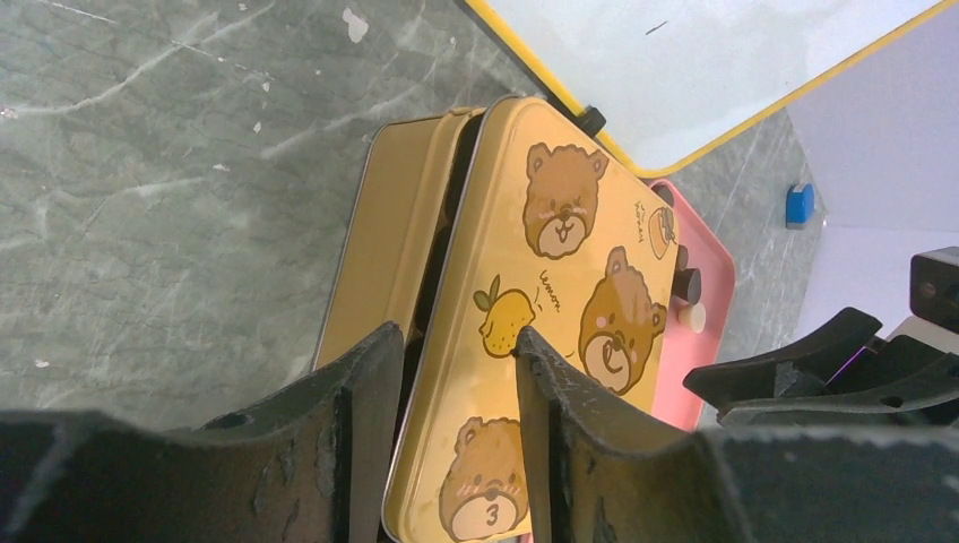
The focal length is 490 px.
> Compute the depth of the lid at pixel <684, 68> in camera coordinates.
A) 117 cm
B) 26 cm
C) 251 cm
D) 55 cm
B
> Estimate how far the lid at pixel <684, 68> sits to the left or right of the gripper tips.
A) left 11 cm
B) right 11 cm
B
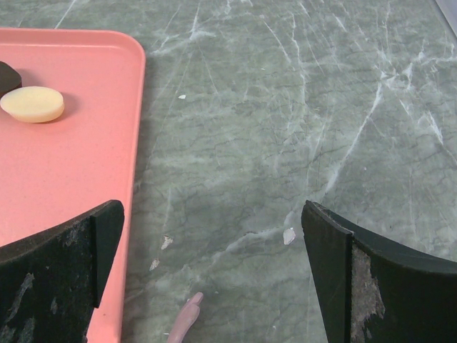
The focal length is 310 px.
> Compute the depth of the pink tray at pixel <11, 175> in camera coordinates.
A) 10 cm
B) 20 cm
B
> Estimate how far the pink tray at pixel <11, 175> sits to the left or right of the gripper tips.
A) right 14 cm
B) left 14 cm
B
